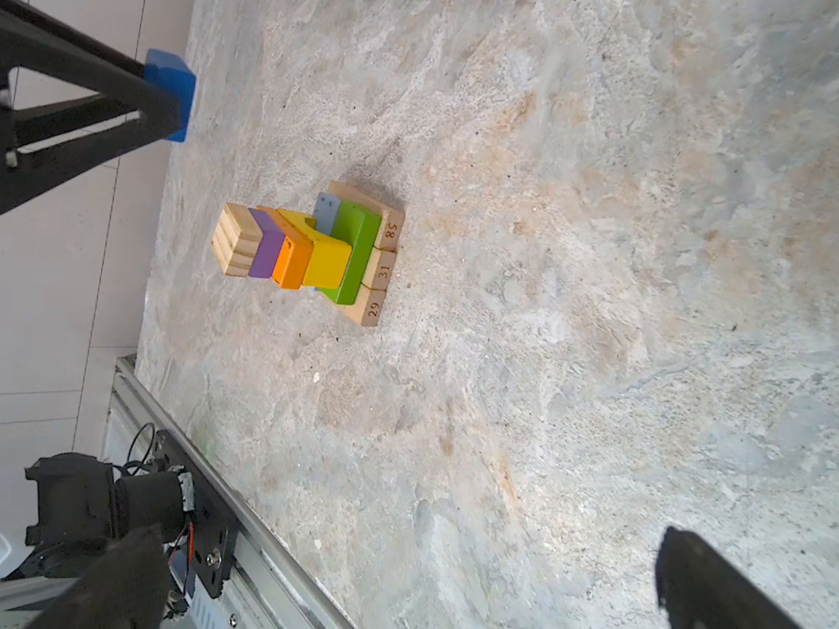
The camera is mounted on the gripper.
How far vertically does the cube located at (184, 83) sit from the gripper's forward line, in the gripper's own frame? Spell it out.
up: five centimetres

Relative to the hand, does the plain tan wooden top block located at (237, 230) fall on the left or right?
left

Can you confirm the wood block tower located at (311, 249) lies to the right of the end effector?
no

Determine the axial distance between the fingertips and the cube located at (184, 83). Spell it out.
eighteen centimetres

